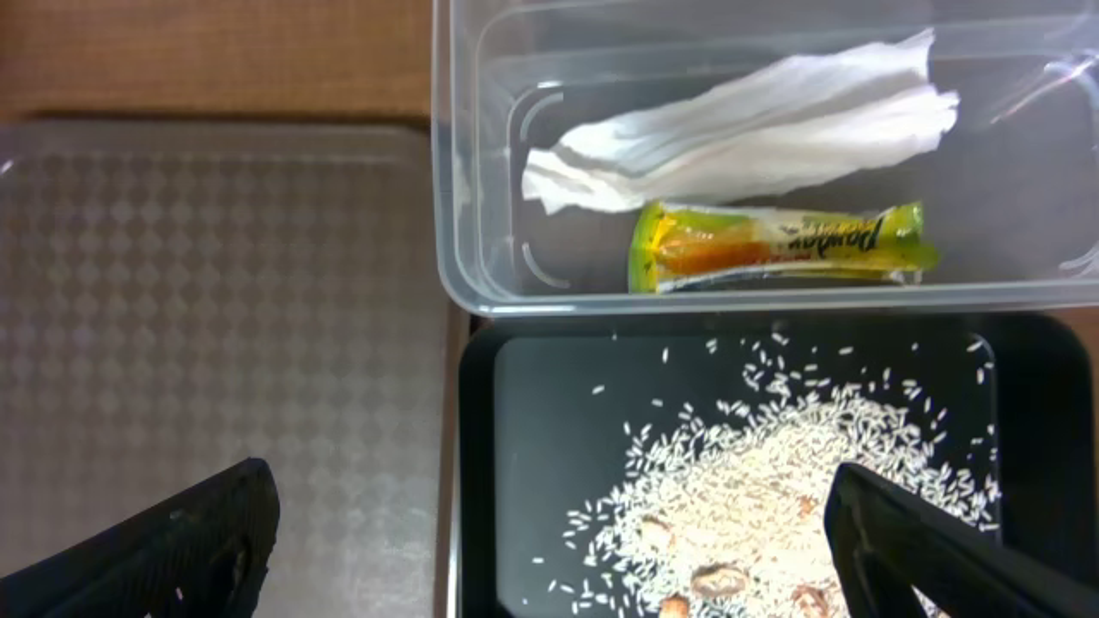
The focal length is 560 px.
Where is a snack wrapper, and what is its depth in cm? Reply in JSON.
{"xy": [704, 246], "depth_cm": 26.3}
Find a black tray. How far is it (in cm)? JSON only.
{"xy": [543, 440], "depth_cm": 28.7}
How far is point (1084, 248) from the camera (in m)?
0.27
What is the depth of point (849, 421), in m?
0.28
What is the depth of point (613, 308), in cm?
19.0
